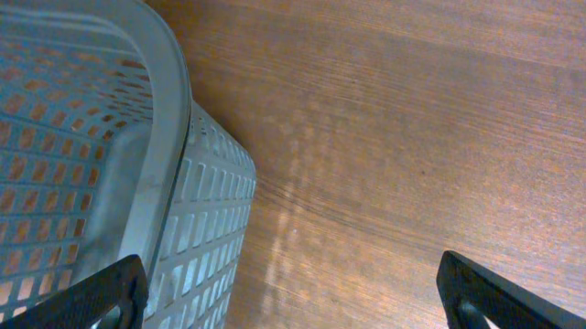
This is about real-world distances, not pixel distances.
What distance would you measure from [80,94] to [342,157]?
0.320 m

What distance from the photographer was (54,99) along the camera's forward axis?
1.051 feet

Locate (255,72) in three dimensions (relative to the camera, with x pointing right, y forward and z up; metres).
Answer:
(-0.058, 0.441, 0.138)

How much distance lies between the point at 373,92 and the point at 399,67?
1.95 inches

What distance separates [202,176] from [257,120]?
0.736 feet

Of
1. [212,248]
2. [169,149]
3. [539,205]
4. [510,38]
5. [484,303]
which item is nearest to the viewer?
[484,303]

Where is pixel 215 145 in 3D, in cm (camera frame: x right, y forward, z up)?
(-6.2, 23.5, 1.5)

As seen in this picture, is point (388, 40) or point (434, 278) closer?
point (434, 278)

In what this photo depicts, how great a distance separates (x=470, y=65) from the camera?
38.4 centimetres

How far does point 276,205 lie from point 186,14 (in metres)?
0.343

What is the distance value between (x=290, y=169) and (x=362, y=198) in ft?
0.340

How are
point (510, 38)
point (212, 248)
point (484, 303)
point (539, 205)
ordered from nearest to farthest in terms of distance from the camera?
point (484, 303)
point (212, 248)
point (539, 205)
point (510, 38)

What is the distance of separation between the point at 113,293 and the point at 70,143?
15.16 inches

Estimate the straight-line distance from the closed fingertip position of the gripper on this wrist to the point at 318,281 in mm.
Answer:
316

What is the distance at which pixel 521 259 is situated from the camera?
1.134 feet

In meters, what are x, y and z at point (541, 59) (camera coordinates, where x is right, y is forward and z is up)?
(0.309, 0.368, 0.132)

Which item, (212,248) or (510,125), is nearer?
(212,248)

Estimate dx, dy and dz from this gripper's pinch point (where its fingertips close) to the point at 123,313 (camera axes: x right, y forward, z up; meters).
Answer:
(-0.049, -0.010, -0.010)

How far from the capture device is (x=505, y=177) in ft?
1.180

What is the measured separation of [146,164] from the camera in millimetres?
153

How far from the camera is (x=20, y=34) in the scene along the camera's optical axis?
210 millimetres

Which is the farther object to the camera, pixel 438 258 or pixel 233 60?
pixel 233 60

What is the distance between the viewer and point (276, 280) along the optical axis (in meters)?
0.398

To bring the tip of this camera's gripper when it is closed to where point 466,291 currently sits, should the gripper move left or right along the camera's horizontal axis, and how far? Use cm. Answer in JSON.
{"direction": "right", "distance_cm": 4.6}

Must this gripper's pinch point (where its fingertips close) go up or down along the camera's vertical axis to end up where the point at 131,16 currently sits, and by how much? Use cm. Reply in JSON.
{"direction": "up", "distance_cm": 11.7}

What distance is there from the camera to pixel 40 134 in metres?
0.334

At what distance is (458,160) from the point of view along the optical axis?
0.372 m
